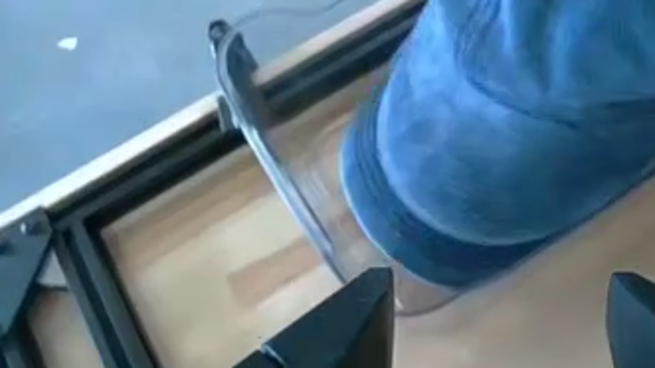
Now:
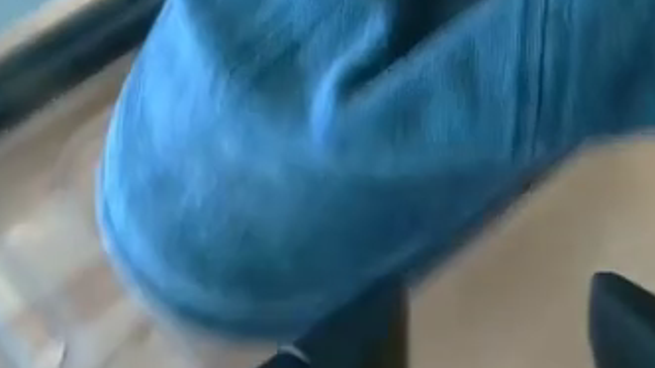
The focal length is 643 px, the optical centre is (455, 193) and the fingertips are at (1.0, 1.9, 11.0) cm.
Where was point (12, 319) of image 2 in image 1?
[293, 243]
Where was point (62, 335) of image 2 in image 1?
[328, 257]
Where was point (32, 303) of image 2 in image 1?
[311, 231]
